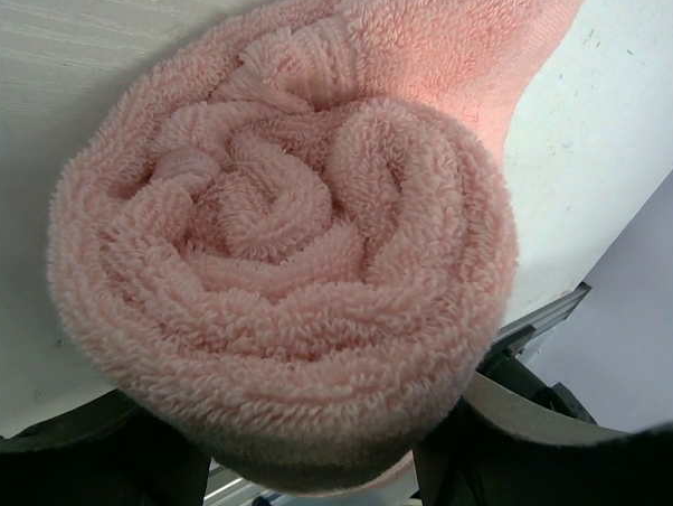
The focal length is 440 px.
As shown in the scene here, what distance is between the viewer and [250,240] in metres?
0.082

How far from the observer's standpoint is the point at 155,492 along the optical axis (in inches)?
3.30

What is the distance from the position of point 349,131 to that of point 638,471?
0.237 feet

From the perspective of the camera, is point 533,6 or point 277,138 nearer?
point 277,138

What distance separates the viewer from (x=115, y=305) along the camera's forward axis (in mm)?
70

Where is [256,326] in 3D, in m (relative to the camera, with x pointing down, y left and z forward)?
(0.012, 0.013, 0.069)

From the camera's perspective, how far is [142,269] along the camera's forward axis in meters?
0.072

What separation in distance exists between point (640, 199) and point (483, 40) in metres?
0.535

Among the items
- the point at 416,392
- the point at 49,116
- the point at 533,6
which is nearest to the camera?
the point at 416,392

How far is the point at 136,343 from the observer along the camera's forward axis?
67mm

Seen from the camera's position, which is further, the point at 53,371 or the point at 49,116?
the point at 53,371

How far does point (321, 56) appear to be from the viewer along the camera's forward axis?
94 millimetres

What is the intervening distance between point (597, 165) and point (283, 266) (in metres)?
0.346

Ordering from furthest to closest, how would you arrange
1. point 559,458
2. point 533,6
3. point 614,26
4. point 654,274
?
point 654,274 > point 614,26 > point 533,6 > point 559,458

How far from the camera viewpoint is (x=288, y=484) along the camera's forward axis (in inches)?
3.20

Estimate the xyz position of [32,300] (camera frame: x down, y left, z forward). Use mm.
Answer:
(12, 78, 111)

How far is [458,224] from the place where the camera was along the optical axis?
7.6cm

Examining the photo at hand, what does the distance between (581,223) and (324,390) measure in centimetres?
43.6

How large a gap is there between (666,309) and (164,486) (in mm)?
748

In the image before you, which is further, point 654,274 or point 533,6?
point 654,274

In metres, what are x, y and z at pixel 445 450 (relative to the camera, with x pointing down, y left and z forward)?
(0.041, -0.023, 0.089)

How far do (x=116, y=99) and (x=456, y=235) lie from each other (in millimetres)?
78

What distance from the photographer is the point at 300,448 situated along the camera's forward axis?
66mm
